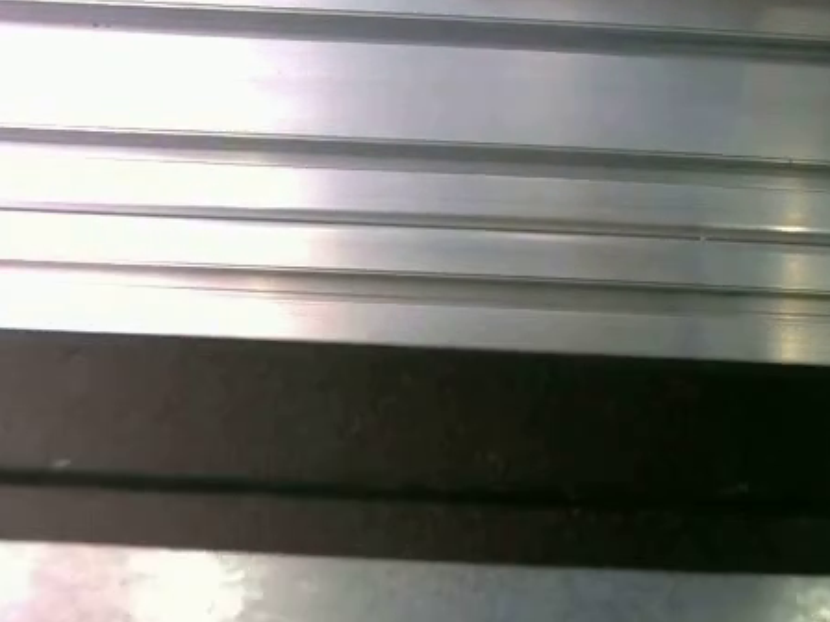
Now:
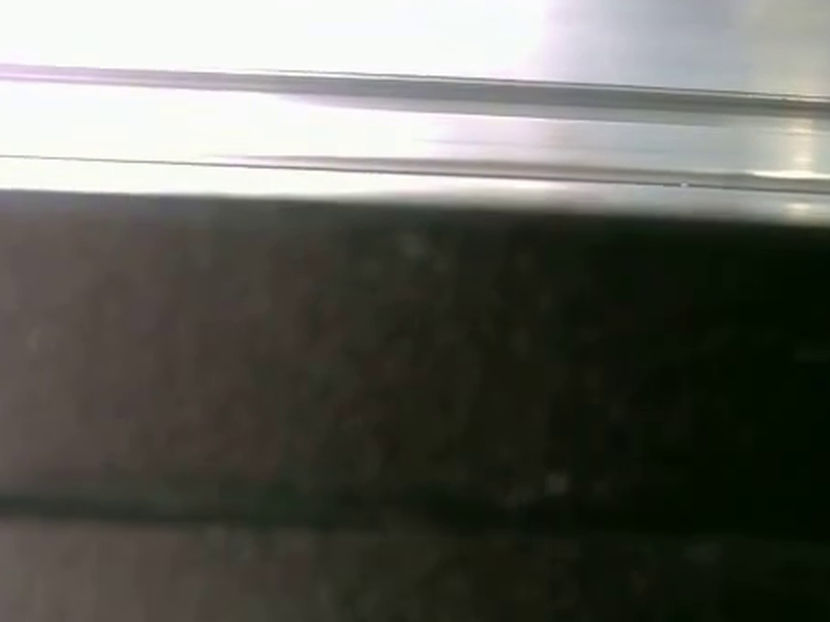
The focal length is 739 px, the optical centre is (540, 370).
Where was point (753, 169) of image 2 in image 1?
[759, 224]
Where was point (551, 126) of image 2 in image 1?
[570, 186]
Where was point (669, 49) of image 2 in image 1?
[681, 113]
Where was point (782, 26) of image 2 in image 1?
[787, 93]
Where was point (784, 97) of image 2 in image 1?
[790, 158]
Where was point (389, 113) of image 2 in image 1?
[418, 174]
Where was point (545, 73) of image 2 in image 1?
[565, 136]
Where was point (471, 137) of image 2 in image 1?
[495, 197]
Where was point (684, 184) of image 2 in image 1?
[696, 239]
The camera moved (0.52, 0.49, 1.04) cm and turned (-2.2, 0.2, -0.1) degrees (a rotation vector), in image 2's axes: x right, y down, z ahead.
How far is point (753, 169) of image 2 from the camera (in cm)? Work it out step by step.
Same point in image 1: (759, 224)
Lens distortion: small
Corrected for the turn = (759, 224) rotated by (2.2, -0.2, 0.1) degrees = (758, 195)
Disparity in y = 195 - 169 = 26 px
Pixels from centre = 195 - 370 = -175 px
Depth = (focal length × move down - pixels from centre × move ahead) / disparity = (739 × 0.49 - (-175) × 1.04) / 26 = (362.11 - (-182)) / 26 = 544.11 / 26 = 20.9 cm
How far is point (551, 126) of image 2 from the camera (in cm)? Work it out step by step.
Same point in image 1: (570, 186)
Lens distortion: small
Corrected for the turn = (570, 186) rotated by (2.2, -0.2, 0.1) degrees = (568, 156)
Disparity in y = 156 - 126 = 30 px
Pixels from centre = 156 - 370 = -214 px
Depth = (focal length × move down - pixels from centre × move ahead) / disparity = (739 × 0.49 - (-214) × 1.04) / 30 = (362.11 - (-222.56)) / 30 = 584.67 / 30 = 19.5 cm
